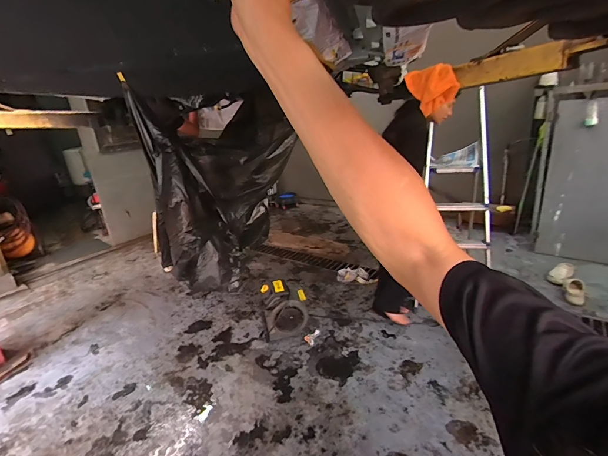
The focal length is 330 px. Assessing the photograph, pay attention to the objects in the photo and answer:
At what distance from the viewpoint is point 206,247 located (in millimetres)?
1067

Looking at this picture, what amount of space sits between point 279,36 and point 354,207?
171 millimetres

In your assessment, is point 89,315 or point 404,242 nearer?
point 404,242

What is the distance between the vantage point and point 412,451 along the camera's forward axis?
1.185m

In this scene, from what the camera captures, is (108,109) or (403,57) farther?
(108,109)

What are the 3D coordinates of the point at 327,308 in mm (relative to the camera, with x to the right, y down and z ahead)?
(144, 500, 2026)

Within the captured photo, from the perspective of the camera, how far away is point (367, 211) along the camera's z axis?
1.094ft

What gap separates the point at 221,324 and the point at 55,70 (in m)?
1.555

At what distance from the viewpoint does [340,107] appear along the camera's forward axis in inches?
12.40

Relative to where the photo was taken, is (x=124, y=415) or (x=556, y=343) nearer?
(x=556, y=343)

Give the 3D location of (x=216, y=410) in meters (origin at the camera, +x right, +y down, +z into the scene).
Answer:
(-0.375, 0.785, 1.409)

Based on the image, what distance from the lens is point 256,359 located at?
1.665 m

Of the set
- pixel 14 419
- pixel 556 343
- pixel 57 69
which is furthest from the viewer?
pixel 57 69

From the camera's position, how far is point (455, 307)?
279 mm

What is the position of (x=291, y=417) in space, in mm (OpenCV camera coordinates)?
(-50, 780, 1348)

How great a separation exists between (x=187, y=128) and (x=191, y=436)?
6.540ft

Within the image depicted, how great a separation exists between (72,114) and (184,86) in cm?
63.1

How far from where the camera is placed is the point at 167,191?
97.1 cm

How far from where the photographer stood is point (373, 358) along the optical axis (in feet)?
5.327

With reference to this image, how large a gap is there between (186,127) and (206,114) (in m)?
0.191

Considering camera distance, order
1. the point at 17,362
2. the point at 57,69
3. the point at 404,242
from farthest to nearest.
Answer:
the point at 17,362, the point at 57,69, the point at 404,242

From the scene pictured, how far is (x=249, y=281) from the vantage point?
2.423m

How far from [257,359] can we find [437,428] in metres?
0.858
